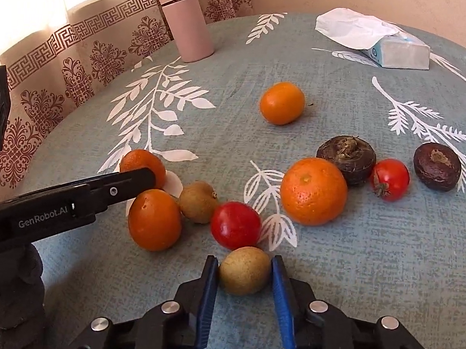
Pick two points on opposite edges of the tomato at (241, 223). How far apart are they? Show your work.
True size ≈ 2.9 cm
Opposite edges: (210, 229), (260, 220)
Size in the image = √((260 - 210)² + (229 - 220)²) = 51 px
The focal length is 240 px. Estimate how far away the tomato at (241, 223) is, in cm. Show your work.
Distance = focal length × true size / size in the image = 240 × 2.9 / 51 = 13.6 cm
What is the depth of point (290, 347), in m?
0.066
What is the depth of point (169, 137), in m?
0.227
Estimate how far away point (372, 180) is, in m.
0.134
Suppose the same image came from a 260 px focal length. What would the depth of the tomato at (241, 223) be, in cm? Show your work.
Distance = focal length × true size / size in the image = 260 × 2.9 / 51 = 14.8 cm
